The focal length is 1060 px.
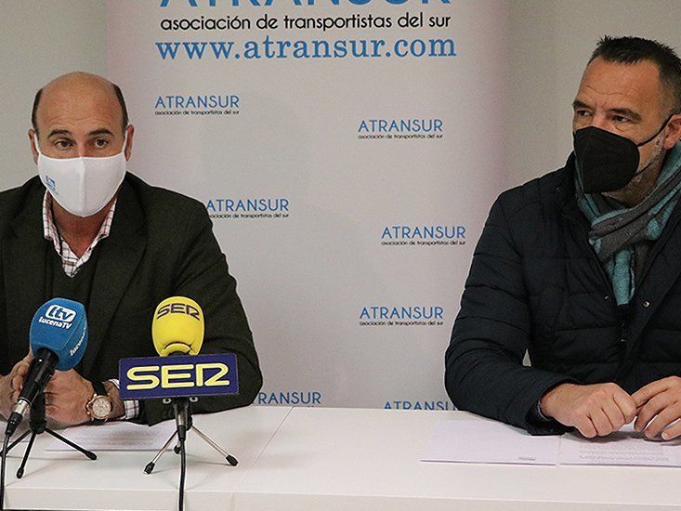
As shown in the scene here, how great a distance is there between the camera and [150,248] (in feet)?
9.46

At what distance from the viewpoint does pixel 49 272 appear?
2875mm

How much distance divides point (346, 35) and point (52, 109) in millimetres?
1329

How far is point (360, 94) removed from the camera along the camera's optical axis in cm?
388

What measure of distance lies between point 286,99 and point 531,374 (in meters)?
1.79

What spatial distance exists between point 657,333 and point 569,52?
6.12ft

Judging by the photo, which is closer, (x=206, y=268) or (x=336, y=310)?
(x=206, y=268)

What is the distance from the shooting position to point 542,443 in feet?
7.40

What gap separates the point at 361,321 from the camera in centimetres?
395

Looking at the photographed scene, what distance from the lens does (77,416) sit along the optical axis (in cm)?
240

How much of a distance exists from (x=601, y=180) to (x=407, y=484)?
1.11m

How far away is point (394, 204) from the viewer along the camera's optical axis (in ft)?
12.8

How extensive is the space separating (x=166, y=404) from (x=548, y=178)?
1.24 meters

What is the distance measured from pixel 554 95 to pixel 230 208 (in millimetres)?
1410

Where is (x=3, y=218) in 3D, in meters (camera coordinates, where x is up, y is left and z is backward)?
(0.10, 0.93, -2.94)

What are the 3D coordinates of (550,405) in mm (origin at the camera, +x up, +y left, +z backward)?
(-327, -458, -2319)

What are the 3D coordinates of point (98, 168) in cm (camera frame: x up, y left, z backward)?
(23, 64, -283)

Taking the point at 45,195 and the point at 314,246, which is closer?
the point at 45,195

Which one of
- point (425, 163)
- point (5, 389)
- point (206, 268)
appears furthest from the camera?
point (425, 163)

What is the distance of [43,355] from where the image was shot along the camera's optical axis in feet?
6.78

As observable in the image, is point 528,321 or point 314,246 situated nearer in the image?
point 528,321

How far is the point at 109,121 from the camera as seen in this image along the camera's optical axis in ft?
9.53

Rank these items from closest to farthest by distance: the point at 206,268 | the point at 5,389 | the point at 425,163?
1. the point at 5,389
2. the point at 206,268
3. the point at 425,163
